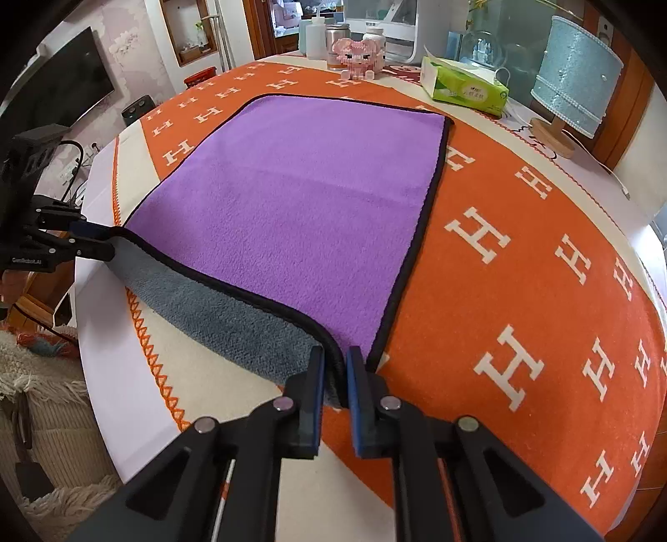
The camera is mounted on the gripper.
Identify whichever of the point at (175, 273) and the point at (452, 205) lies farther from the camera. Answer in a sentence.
Out of the point at (175, 273) and the point at (452, 205), the one further from the camera is the point at (452, 205).

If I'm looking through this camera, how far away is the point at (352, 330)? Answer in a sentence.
Along the camera's viewing axis, the point at (352, 330) is 151 mm out.

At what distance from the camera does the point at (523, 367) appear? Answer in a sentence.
The distance between the lens and the point at (523, 367) is 134 mm.

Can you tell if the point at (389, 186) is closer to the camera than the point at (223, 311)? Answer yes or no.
No

